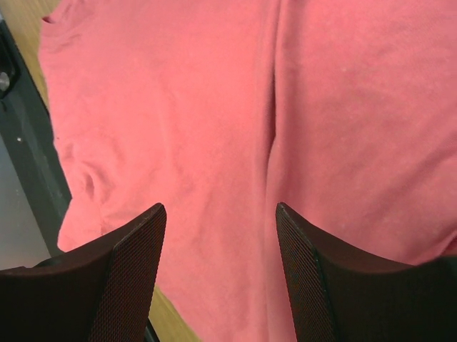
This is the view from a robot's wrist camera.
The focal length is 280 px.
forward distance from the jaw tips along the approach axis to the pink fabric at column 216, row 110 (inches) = 5.2
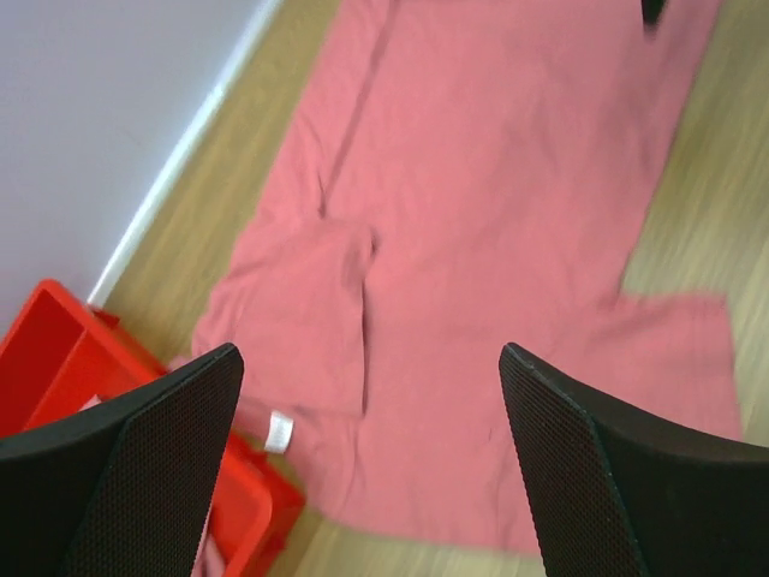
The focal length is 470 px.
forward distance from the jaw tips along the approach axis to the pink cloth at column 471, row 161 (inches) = 12.3
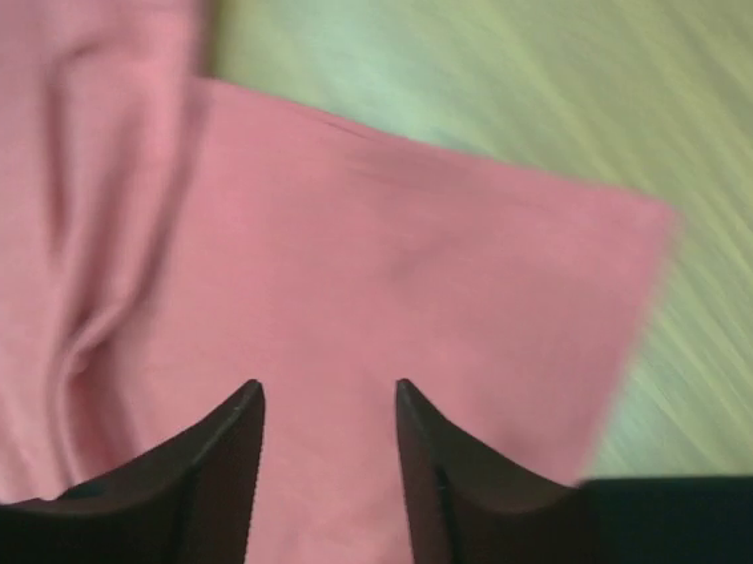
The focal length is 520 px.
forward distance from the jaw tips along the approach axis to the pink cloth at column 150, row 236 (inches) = 4.8
